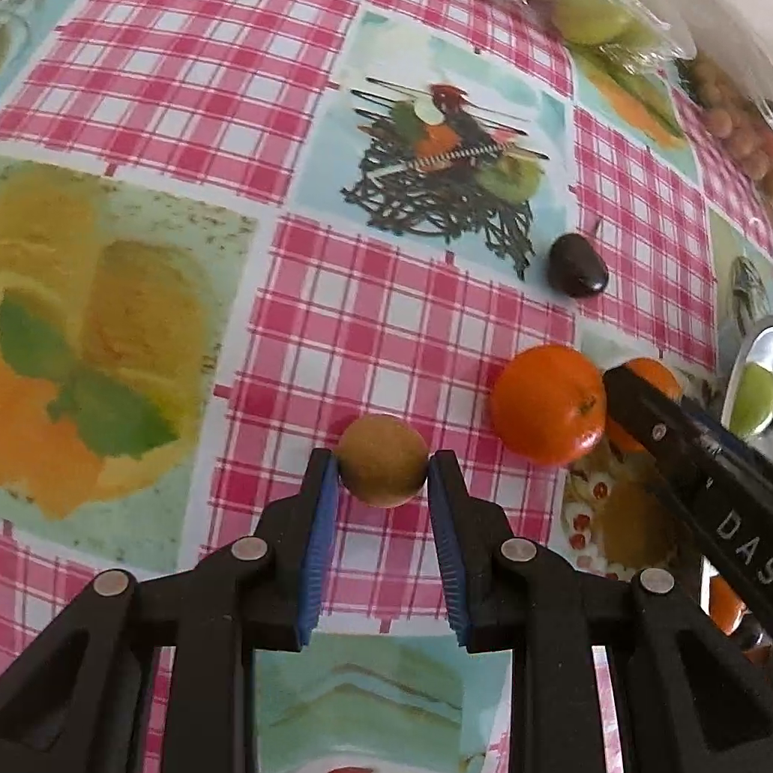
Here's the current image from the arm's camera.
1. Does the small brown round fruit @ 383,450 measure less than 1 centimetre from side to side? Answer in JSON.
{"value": false}
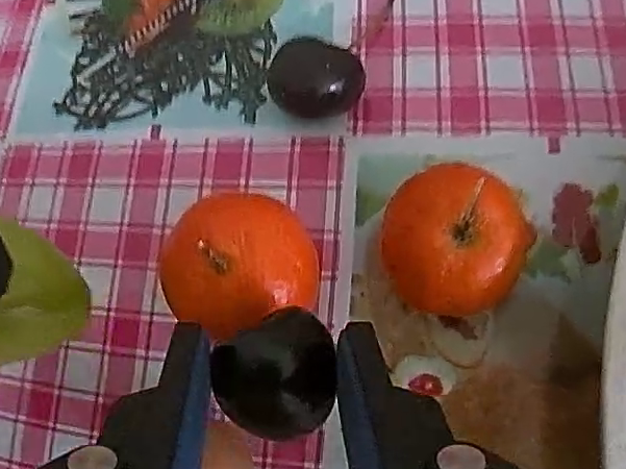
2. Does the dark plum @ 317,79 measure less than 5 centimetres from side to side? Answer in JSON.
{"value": true}
